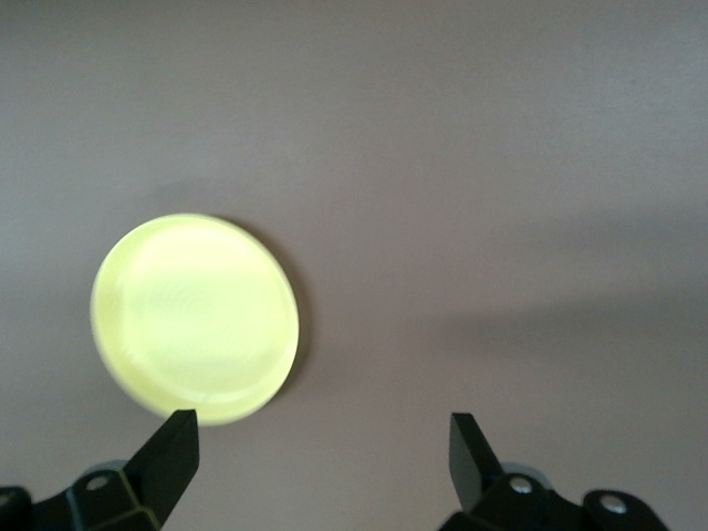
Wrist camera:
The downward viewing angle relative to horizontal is 78°.
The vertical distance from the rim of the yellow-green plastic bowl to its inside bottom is 12 mm.
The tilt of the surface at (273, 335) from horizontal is 5°.
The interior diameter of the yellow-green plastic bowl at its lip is 175 mm.
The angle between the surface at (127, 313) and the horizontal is 15°.
